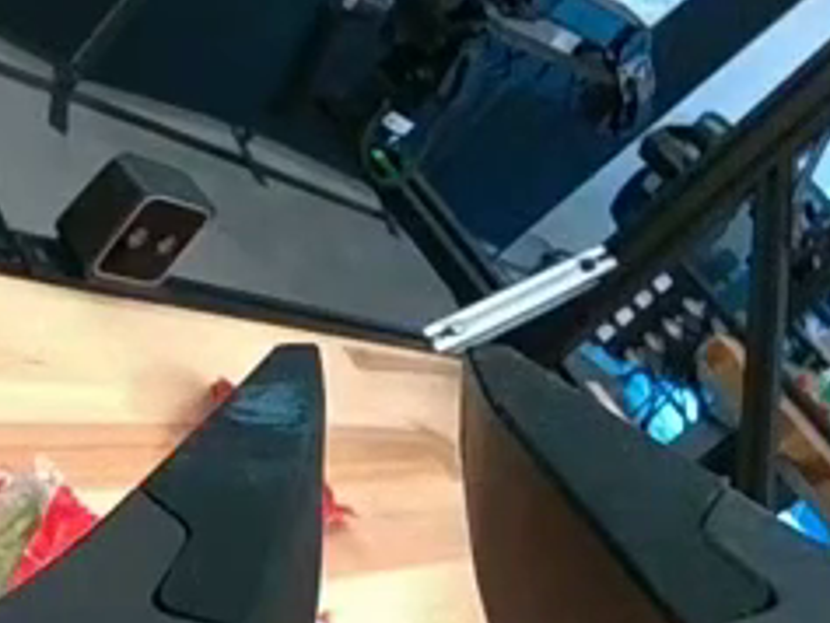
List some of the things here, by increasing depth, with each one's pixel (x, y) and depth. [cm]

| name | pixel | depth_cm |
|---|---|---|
| black cube device | [134, 218] | 44.4 |
| black metal frame | [775, 190] | 76.5 |

